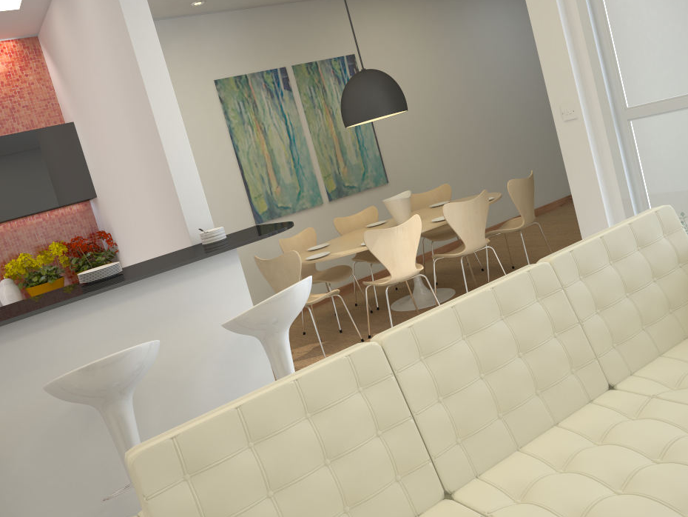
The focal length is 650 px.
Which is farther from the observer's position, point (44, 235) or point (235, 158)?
point (235, 158)

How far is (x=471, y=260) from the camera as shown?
283 inches

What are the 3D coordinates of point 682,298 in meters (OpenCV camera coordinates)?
(1.35, 0.16, 2.63)

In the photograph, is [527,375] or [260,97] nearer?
[527,375]

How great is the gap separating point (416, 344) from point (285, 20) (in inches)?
221

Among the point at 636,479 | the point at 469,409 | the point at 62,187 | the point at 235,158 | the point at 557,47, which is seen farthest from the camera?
the point at 235,158

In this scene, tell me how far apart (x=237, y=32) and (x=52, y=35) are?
196 cm

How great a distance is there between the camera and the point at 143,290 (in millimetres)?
3028

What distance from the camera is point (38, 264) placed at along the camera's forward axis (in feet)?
17.5

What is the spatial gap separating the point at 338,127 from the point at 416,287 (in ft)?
7.08

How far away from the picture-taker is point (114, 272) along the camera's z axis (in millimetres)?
3269

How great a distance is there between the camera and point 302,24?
6954 mm

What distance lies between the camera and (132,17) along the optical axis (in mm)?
3605

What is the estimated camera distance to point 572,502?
1.79 meters

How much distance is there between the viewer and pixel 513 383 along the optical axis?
2169mm

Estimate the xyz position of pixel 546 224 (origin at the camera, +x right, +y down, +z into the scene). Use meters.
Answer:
(2.47, -0.41, 8.02)

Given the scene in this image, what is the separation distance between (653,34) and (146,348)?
365 centimetres

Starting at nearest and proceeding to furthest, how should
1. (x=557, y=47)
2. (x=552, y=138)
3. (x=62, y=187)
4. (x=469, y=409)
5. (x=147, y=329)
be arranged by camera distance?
(x=469, y=409), (x=147, y=329), (x=557, y=47), (x=62, y=187), (x=552, y=138)

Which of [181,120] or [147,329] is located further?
[181,120]

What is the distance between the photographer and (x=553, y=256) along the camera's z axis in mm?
2421

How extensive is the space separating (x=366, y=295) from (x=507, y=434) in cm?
322

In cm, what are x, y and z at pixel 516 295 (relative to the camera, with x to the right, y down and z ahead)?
(59, 13, 228)

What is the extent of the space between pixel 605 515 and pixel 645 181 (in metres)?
3.38
